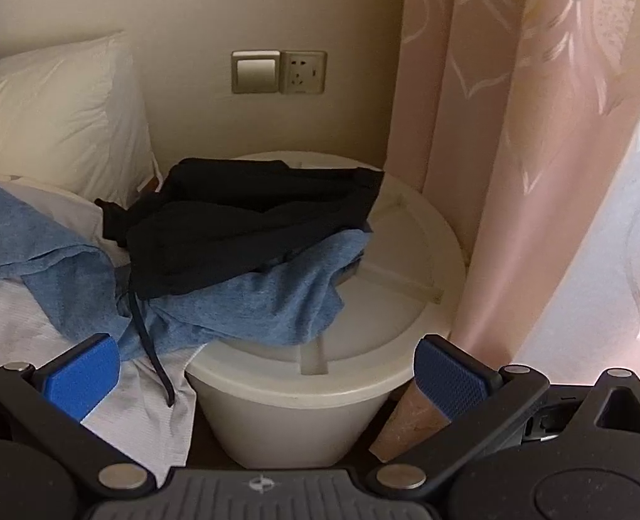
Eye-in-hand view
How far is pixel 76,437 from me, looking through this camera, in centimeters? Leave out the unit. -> 6
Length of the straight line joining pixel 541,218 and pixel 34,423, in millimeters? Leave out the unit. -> 517
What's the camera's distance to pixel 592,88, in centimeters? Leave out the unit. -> 39
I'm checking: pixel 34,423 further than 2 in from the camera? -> Yes.
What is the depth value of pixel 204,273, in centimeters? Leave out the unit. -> 47
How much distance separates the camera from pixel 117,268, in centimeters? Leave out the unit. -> 54
